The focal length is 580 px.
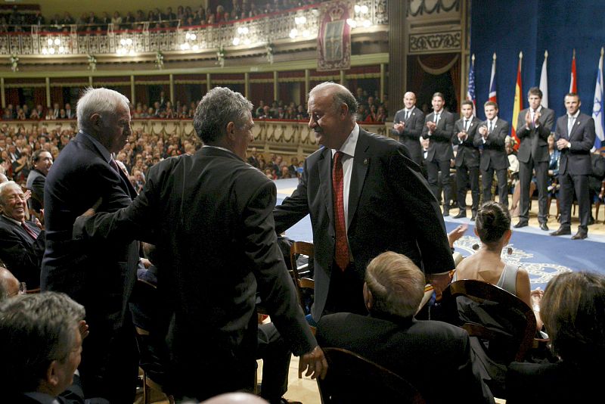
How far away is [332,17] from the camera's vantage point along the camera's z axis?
14641mm

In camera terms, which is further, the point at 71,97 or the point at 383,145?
the point at 71,97

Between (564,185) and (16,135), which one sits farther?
(16,135)

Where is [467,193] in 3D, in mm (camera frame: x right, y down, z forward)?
(3092, -163, 10883)

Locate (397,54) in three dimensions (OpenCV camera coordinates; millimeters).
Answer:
(2064, -3215, 12648)

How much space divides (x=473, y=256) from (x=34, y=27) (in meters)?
25.2

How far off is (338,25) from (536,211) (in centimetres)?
755

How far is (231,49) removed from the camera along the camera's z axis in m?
19.6

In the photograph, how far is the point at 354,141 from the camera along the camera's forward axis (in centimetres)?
271

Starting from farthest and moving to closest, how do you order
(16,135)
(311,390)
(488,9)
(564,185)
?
(16,135), (488,9), (564,185), (311,390)

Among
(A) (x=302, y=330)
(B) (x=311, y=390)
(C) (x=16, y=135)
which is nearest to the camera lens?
(A) (x=302, y=330)

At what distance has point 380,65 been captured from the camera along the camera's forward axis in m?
16.3

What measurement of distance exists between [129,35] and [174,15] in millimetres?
1974

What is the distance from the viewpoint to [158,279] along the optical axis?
6.96 ft

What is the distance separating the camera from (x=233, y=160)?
79.6 inches

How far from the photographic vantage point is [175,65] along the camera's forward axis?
2183 cm

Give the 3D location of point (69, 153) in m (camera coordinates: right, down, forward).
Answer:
(-0.92, -0.19, 2.30)

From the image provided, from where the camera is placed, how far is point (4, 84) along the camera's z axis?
974 inches

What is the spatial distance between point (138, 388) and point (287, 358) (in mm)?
1095

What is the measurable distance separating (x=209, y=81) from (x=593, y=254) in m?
18.3

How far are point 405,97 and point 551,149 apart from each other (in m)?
2.20

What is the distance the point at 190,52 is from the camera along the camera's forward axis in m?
21.1

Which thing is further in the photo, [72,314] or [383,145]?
[383,145]
